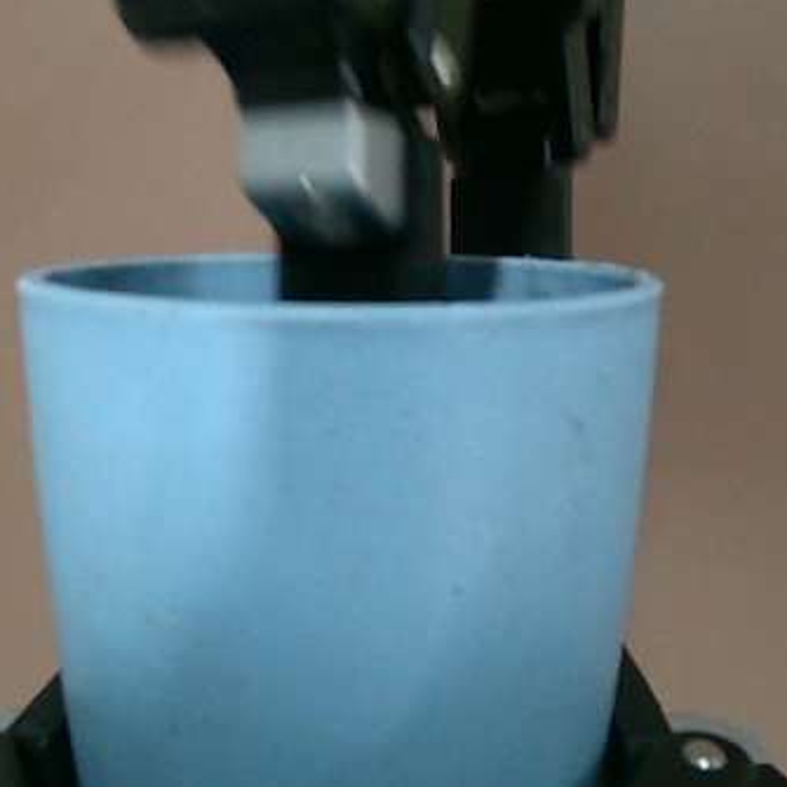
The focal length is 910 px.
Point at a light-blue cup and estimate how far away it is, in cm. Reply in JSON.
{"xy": [339, 527], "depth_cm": 10.0}
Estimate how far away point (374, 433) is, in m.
0.098
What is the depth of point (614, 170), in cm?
52.0
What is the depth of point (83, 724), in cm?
11.9
